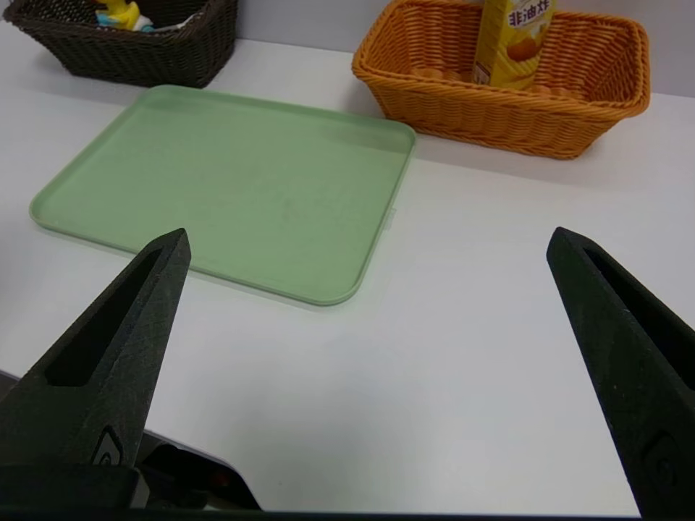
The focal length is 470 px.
### Taking depth into account, what's the distance between the carton at (511, 39) and the orange basket at (504, 116) in m? No need to be exact.
0.08

### Is the distance from the camera to the surface at (672, 40) greater than the distance to the surface at (256, 321)? True or false?
true

### What's the camera depth reading for the carton at (511, 39) in m? No need to be exact.
0.49

### Are the camera and the surface at (217, 234) separated by more than 0.3 metres? True or false?
true

### Estimate the camera's range to the orange basket at (504, 116). Answer in m. No need to be exact.
0.49

